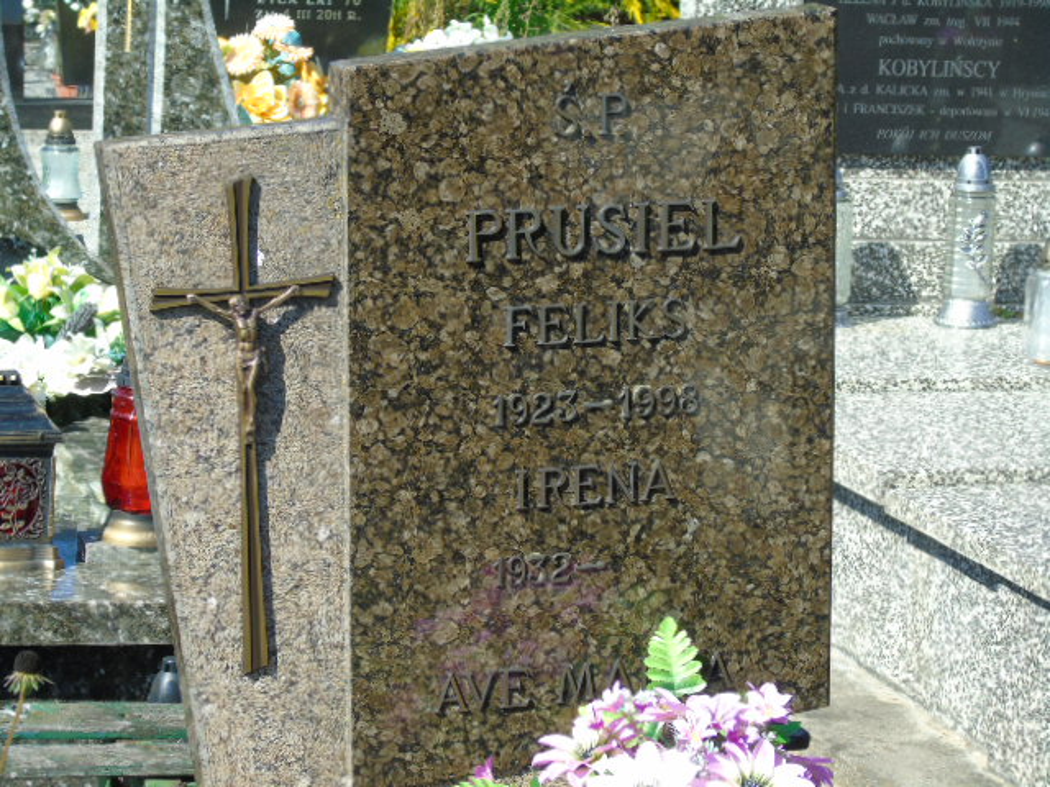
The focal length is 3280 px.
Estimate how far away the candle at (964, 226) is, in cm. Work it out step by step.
Endpoints: (969, 147), (966, 328)
Physical size ~ 26.9 cm
Apparent size = sqrt((969 - 966)**2 + (328 - 147)**2) = 181 px
Distance = focal length * physical size / apparent size = 3280 * 26.9 / 181 = 487.5 cm
